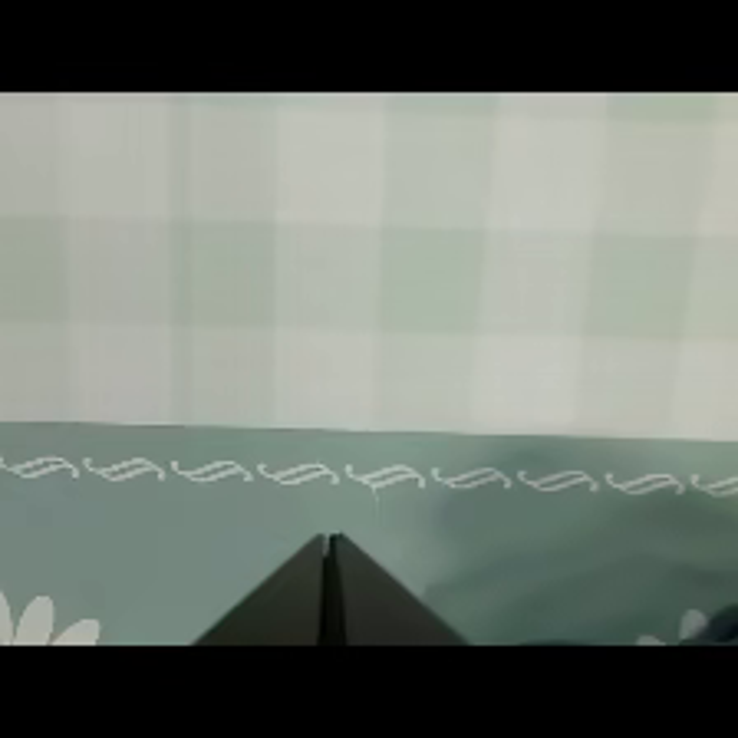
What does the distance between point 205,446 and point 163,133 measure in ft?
0.415

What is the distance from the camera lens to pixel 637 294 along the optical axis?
308 millimetres

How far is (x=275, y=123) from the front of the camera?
0.289 m

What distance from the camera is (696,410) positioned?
32.1 centimetres

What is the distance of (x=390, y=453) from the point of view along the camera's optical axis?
0.324 meters

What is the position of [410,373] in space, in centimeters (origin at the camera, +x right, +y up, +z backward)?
(3.8, 1.5, -31.6)

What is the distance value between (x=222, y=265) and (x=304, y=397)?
64 millimetres

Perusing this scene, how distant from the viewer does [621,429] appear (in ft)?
1.058

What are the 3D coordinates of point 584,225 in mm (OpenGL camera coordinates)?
(105, 73, -300)

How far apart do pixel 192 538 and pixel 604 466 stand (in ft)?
0.596

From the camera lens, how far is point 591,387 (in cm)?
31.8

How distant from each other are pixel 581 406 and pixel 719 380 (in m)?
0.058

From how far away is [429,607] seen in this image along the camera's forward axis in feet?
1.110

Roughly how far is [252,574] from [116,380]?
104 mm

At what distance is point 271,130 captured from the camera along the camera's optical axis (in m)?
0.289

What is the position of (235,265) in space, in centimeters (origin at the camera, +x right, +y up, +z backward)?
(-3.4, 5.8, -30.2)

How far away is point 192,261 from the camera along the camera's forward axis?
30.2 centimetres

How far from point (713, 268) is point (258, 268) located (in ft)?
0.602
